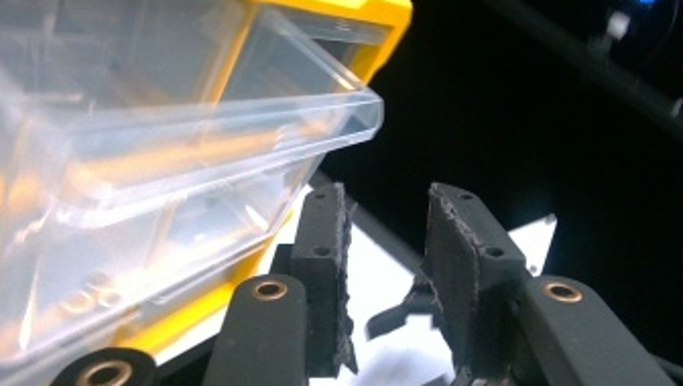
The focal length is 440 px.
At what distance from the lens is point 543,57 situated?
3.691ft

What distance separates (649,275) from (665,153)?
31.6cm

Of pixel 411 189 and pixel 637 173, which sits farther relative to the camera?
pixel 411 189

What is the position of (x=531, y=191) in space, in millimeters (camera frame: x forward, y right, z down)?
(1212, 528, -3)

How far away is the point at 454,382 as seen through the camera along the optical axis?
33.9 cm

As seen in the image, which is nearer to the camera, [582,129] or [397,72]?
[582,129]

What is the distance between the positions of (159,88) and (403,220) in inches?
50.09

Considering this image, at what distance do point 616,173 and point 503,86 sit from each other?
1.198ft

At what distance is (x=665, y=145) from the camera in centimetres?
103.3

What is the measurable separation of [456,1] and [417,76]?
0.226m

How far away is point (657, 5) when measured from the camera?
1030 mm

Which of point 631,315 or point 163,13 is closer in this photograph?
point 163,13

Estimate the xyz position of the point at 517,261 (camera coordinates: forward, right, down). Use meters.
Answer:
(0.072, 0.029, 0.011)

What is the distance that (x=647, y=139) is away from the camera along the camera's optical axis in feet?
3.444

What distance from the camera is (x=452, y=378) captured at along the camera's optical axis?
34.2 centimetres

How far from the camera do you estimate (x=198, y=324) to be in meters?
0.389

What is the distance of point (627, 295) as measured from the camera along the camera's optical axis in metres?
1.147

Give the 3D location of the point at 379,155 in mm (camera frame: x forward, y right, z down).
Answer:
(1417, 122, -120)

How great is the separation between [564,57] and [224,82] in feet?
3.699

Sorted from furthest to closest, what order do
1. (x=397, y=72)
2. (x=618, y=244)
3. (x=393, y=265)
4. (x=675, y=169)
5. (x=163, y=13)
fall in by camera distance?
(x=397, y=72) > (x=618, y=244) > (x=675, y=169) > (x=393, y=265) > (x=163, y=13)

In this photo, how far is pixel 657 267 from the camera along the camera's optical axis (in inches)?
43.23

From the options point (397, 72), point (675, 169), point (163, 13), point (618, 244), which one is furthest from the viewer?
point (397, 72)

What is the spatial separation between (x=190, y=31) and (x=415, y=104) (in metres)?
1.200
